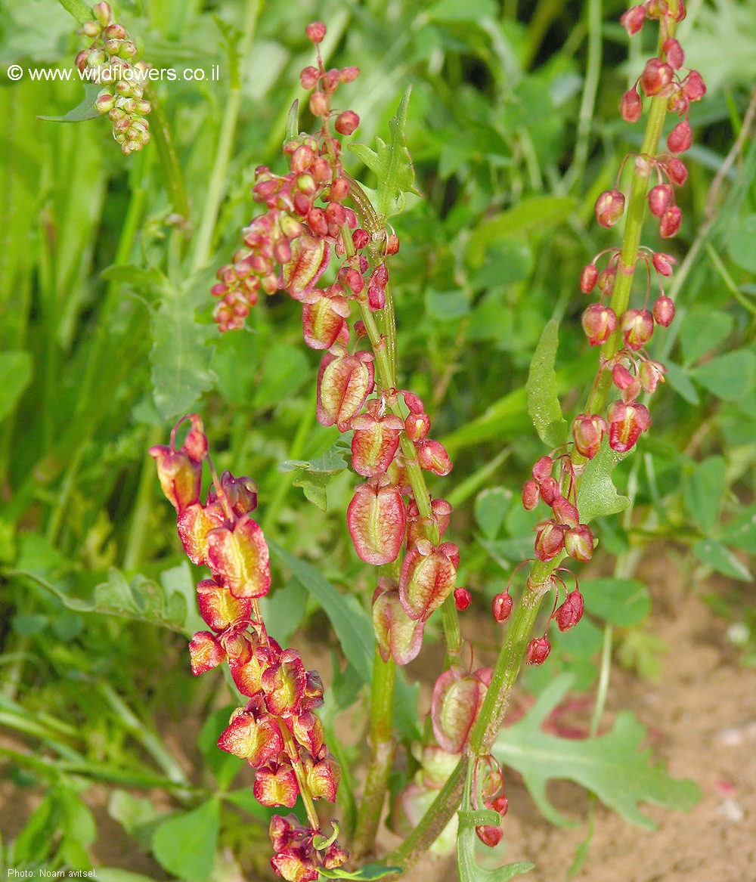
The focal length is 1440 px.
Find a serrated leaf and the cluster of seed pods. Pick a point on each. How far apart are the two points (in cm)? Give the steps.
Serrated leaf: pixel (591, 764), depth ≈ 23.4 cm
Cluster of seed pods: pixel (348, 367), depth ≈ 16.5 cm
Difference across the image ≈ 7.2 cm
Depth difference = 23.4 - 16.5 = 6.9 cm
Total distance = sqrt(difference across the image^2 + depth difference^2) = sqrt(7.2^2 + 6.9^2) = 10.0 cm
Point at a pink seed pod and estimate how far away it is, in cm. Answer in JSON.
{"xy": [376, 523], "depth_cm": 17.3}
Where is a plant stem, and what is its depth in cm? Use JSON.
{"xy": [378, 755], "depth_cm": 20.0}
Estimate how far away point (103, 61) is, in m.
0.188
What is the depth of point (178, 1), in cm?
28.4
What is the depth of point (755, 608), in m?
0.302
